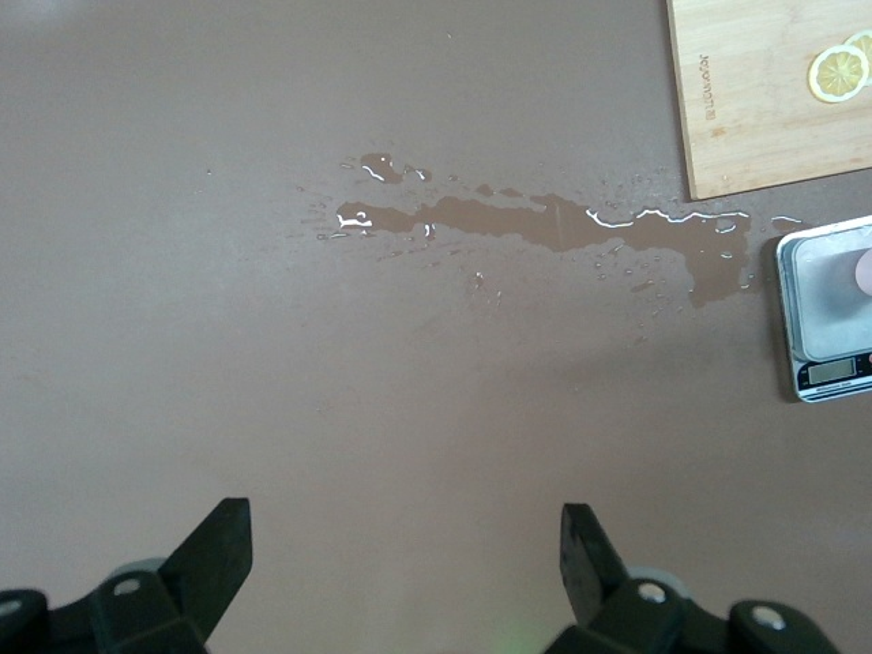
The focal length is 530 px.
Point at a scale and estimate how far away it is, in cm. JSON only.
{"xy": [827, 312], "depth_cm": 59.2}
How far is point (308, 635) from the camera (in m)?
0.692
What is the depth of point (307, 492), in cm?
66.5
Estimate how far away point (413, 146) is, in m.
0.605
